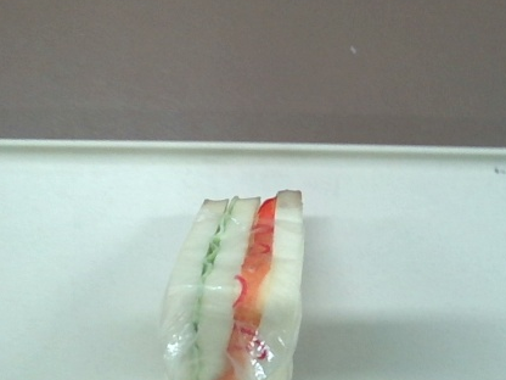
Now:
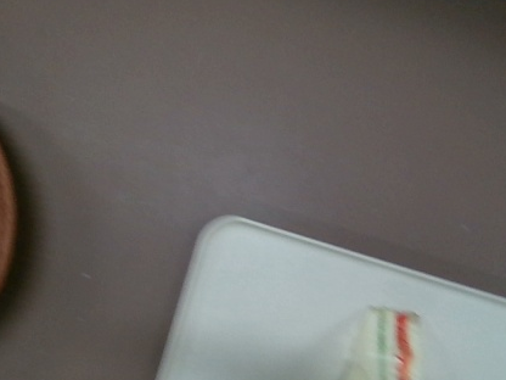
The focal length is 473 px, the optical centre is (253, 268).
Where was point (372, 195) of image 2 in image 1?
[175, 34]
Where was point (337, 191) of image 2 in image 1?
[112, 45]
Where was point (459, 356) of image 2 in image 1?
[404, 270]
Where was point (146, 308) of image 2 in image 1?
out of view
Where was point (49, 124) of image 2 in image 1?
out of view
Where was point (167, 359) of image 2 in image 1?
out of view
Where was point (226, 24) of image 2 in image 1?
out of view
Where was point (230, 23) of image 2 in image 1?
out of view
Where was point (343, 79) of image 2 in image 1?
out of view
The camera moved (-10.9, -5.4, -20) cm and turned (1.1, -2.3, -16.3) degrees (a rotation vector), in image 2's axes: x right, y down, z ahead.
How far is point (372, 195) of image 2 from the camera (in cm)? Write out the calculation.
Same point in image 1: (175, 34)
Lens distortion: small
Without the rotation = (175, 34) rotated by (-1.1, 2.3, 16.3) degrees = (261, 36)
Parallax in y = 36 - 195 = -159 px
Pixels from centre = 36 - 268 = -232 px
Depth = (focal length × move down - pixels from centre × move ahead) / parallax = (473 × (-5.4) - (-232) × (-20)) / (-159) = (-2554.2 - 4640) / (-159) = -7194.2 / (-159) = 45.2 cm
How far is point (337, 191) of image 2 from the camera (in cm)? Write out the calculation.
Same point in image 1: (112, 45)
Lens distortion: small
Without the rotation = (112, 45) rotated by (-1.1, 2.3, 16.3) degrees = (199, 30)
Parallax in y = 30 - 191 = -161 px
Pixels from centre = 30 - 268 = -238 px
Depth = (focal length × move down - pixels from centre × move ahead) / parallax = (473 × (-5.4) - (-238) × (-20)) / (-161) = (-2554.2 - 4760) / (-161) = -7314.2 / (-161) = 45.4 cm
